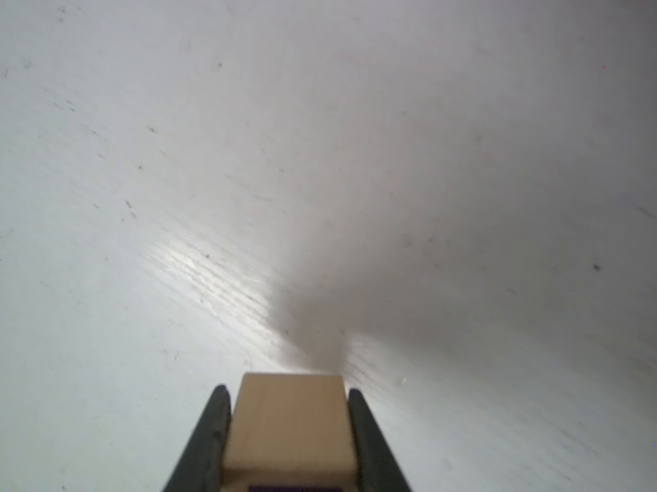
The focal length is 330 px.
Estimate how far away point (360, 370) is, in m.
0.12
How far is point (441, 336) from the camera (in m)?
0.11
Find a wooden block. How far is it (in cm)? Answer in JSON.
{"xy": [291, 450], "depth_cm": 7.3}
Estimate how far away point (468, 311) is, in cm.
10.7
